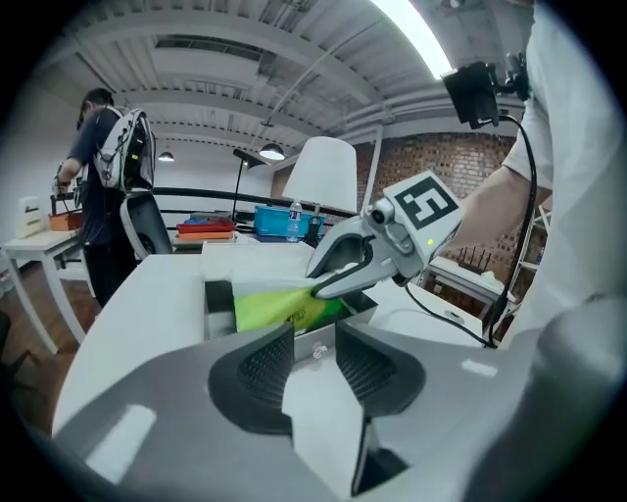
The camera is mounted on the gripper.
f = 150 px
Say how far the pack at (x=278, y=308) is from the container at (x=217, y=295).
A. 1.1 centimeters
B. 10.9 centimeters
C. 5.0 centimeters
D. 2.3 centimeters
B
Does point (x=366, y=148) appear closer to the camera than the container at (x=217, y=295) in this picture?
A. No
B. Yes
A
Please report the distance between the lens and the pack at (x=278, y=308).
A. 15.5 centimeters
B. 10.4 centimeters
A
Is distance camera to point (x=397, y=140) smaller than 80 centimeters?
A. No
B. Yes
A
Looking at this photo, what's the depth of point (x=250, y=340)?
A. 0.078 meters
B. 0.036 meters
A
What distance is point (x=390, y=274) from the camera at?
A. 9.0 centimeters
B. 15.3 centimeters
B
